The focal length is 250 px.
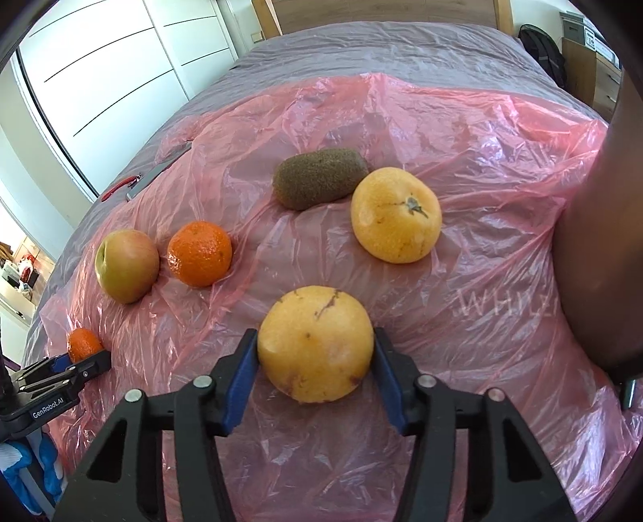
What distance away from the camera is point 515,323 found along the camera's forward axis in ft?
0.308

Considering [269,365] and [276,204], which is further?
[276,204]

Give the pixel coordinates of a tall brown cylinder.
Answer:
(603, 240)

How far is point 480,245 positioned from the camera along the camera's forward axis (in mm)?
120

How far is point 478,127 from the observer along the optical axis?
155 millimetres

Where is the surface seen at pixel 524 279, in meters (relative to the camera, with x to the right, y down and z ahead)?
(0.121, 0.006, 0.104)

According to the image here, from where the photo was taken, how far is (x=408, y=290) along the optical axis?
0.119 meters

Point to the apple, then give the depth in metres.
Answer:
(126, 264), 0.159 metres

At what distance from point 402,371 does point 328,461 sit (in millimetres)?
52

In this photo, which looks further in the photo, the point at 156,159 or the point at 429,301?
the point at 156,159

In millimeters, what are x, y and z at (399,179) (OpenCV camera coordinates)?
(45, -47, 118)

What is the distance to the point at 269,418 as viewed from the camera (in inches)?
4.00

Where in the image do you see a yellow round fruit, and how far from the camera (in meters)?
[316,348], 0.089 meters

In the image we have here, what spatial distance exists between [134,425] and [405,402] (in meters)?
0.086

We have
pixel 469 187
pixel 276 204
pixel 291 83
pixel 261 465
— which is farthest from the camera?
pixel 291 83

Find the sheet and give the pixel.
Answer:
[482, 257]

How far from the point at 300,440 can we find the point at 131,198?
1.384 feet

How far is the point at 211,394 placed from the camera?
0.229 feet

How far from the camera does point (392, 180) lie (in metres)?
0.118

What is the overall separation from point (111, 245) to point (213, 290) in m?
0.112

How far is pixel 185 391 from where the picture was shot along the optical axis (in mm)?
67
